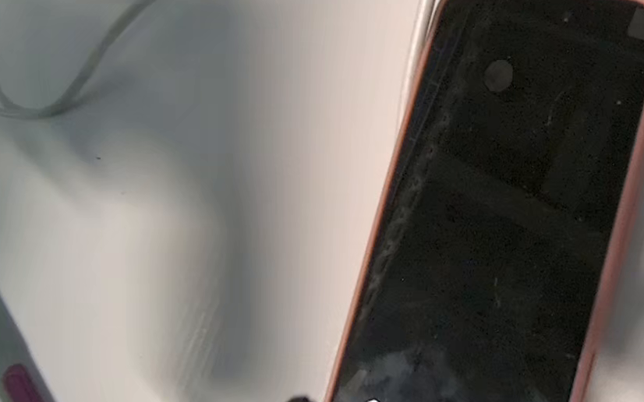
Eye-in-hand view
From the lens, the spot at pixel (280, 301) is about 21.0 centimetres away.
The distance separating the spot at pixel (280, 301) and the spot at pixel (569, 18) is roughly 13.8 centimetres.
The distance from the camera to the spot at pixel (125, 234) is 27.7 centimetres.
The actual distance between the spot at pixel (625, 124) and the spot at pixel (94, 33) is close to 28.0 centimetres.
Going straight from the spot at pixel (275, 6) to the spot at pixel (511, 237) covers 13.9 centimetres.
